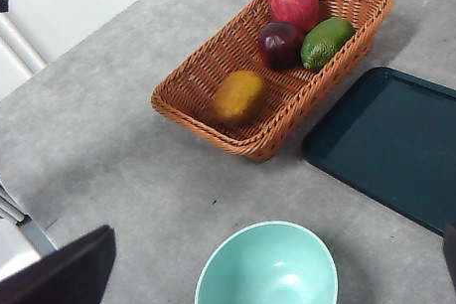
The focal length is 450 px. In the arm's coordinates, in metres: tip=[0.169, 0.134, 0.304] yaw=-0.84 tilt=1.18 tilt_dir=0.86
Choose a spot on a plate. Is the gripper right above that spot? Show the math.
Plate: at (451, 156)
Spot straight below the gripper: below the picture
Offset right in the picture ≈ 0.100 m
Offset up in the picture ≈ 0.238 m
Picture right, in the arm's axes = (cos(yaw), sin(yaw)) = (cos(-0.84), sin(-0.84)) = (0.667, -0.745)
Picture up, in the arm's axes = (-sin(yaw), cos(yaw)) = (0.745, 0.667)
Move = offset right × picture right + offset up × picture up = 0.100 × (0.667, -0.745) + 0.238 × (0.745, 0.667) = (0.244, 0.084) m
Target = tip + move = (0.169, 0.134) + (0.244, 0.084) = (0.413, 0.218) m
Distance to move = √(0.244² + 0.084²) = 0.258 m
Lined up (within 0.02 m)? 0.258 ≥ 0.02, so no
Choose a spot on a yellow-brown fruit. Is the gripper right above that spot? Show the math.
Yellow-brown fruit: at (237, 94)
Spot straight below the gripper: below the picture
Offset right in the picture ≈ -0.117 m
Offset up in the picture ≈ 0.338 m
Picture right, in the arm's axes = (cos(yaw), sin(yaw)) = (cos(-0.84), sin(-0.84)) = (0.667, -0.745)
Picture up, in the arm's axes = (-sin(yaw), cos(yaw)) = (0.745, 0.667)
Move = offset right × picture right + offset up × picture up = -0.117 × (0.667, -0.745) + 0.338 × (0.745, 0.667) = (0.174, 0.313) m
Target = tip + move = (0.169, 0.134) + (0.174, 0.313) = (0.343, 0.447) m
Distance to move = √(0.174² + 0.313²) = 0.358 m
Lined up (within 0.02 m)? 0.358 ≥ 0.02, so no
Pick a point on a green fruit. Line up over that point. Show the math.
Green fruit: at (325, 41)
Spot straight below the gripper: below the picture
Offset right in the picture ≈ -0.006 m
Offset up in the picture ≈ 0.396 m
Picture right, in the arm's axes = (cos(yaw), sin(yaw)) = (cos(-0.84), sin(-0.84)) = (0.667, -0.745)
Picture up, in the arm's axes = (-sin(yaw), cos(yaw)) = (0.745, 0.667)
Move = offset right × picture right + offset up × picture up = -0.006 × (0.667, -0.745) + 0.396 × (0.745, 0.667) = (0.291, 0.269) m
Target = tip + move = (0.169, 0.134) + (0.291, 0.269) = (0.460, 0.403) m
Distance to move = √(0.291² + 0.269²) = 0.396 m
Lined up to begin with (within 0.02 m)? 0.396 ≥ 0.02, so no
